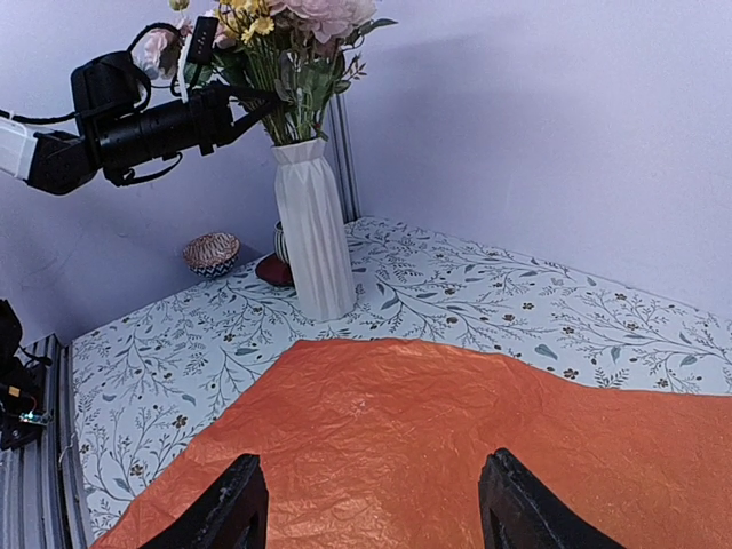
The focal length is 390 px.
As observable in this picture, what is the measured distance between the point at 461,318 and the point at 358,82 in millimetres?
570

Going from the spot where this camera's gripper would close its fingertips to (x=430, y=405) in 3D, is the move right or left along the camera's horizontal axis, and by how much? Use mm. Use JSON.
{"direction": "right", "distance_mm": 55}

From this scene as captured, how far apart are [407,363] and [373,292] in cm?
21.4

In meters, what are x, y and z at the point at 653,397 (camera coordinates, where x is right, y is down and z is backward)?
(0.288, 0.126, -0.306)

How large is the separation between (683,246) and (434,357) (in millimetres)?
380

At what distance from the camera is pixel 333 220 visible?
0.481m

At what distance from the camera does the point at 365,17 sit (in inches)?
15.54

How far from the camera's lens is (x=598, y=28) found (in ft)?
1.257

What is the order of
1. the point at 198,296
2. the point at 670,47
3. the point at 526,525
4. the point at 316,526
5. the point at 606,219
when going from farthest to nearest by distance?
1. the point at 198,296
2. the point at 606,219
3. the point at 670,47
4. the point at 316,526
5. the point at 526,525

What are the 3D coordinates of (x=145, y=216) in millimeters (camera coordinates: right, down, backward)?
(-427, -108, -662)

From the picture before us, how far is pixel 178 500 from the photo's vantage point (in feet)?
0.911

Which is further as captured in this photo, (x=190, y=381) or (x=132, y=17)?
(x=132, y=17)

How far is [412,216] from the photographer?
32.12 inches

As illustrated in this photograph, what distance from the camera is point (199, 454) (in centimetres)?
32.5

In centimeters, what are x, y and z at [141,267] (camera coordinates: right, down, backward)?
(-44.6, -1.1, -67.9)

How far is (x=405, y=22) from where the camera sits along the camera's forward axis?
61.9 cm

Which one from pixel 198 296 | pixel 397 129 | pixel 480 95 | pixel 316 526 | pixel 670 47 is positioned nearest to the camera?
pixel 316 526

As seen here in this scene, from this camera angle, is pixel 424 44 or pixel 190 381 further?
pixel 424 44

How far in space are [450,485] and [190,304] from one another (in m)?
0.528

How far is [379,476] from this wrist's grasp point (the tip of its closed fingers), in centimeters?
22.0

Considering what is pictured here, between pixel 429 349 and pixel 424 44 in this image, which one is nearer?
pixel 429 349

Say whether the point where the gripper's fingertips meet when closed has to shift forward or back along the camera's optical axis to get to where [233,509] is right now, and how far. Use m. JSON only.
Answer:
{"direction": "back", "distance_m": 0.021}

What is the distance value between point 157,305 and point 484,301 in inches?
21.88

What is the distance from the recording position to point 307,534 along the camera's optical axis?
0.247 metres

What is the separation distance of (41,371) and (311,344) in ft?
1.496

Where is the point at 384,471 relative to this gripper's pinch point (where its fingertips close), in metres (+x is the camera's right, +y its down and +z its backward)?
(0.012, 0.108, -0.193)

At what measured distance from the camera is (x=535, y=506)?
63 millimetres
